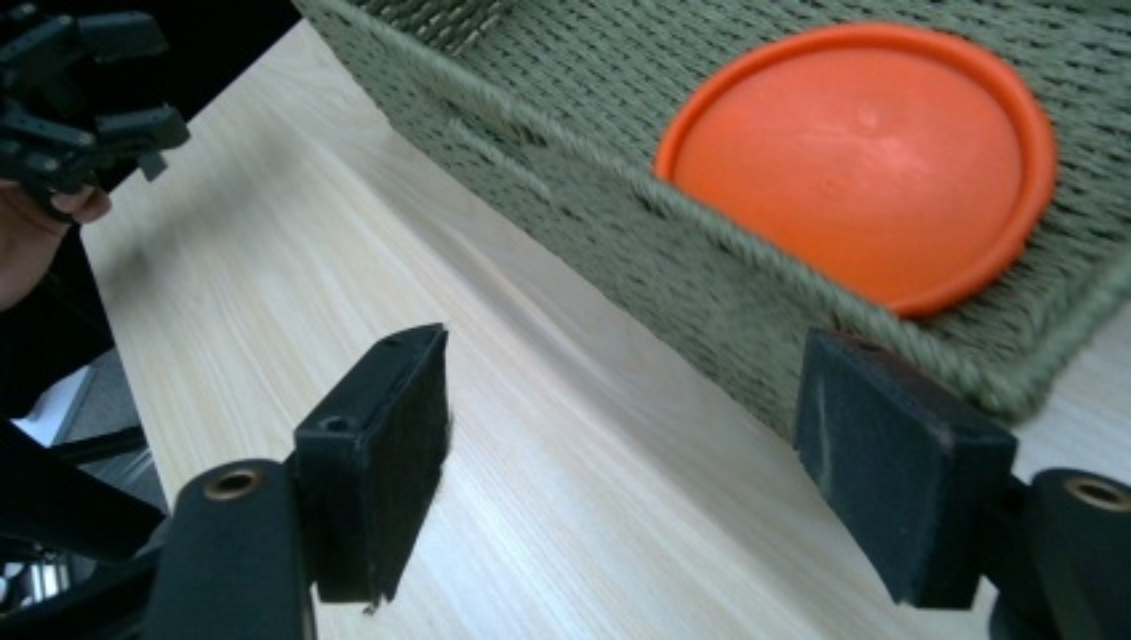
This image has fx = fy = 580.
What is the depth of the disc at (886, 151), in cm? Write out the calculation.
Actual size ~ 14.2 cm
Endpoints: (733, 62), (1028, 235)
Apparent size = sqrt((1028 - 733)**2 + (235 - 62)**2) = 342 px
Depth = focal length * actual size / apparent size = 580 * 14.2 / 342 = 24.1 cm
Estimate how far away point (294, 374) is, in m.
0.335
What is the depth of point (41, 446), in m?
0.480
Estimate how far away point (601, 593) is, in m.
0.221
